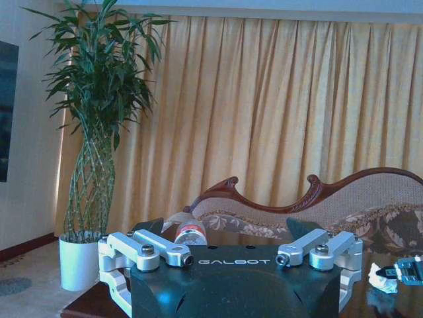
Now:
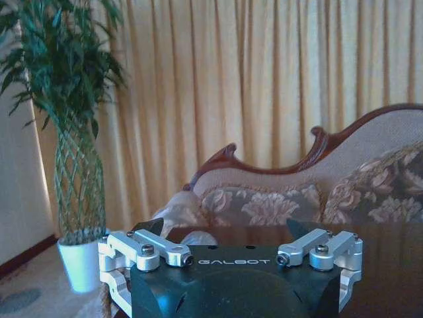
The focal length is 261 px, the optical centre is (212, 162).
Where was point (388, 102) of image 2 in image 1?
[383, 165]
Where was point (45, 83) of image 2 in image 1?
[85, 96]
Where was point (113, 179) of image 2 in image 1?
[120, 191]
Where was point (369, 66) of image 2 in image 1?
[369, 130]
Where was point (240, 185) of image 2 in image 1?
[235, 215]
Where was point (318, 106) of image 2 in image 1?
[318, 158]
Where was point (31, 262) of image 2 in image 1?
[27, 254]
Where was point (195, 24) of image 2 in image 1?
[221, 69]
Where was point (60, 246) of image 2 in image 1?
[61, 242]
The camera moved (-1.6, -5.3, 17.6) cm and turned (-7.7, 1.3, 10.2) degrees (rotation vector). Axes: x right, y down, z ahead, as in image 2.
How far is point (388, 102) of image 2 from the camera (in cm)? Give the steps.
Match in image 1: (383, 165)
Lens distortion: small
With the camera's turn undone = (383, 165) rotated by (7.7, -1.3, -10.2) degrees = (372, 100)
Parallax in x = 372 − 388 = -16 px
Pixels from centre = 372 − 212 = 160 px
Depth = (focal length × move right − pixels from centre × move ahead) / parallax = (261 × (-1.6) − 160 × 17.6) / (-16) = (-417.6 − 2816) / (-16) = -3233.6 / (-16) = 202.1 cm
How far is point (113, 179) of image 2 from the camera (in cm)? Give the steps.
Match in image 1: (120, 191)
Lens distortion: small
With the camera's turn undone = (120, 191) rotated by (7.7, -1.3, -10.2) degrees = (118, 172)
Parallax in y = 172 − 179 = -7 px, too small to triangulate
Depth by eye ≈ 235.9 cm
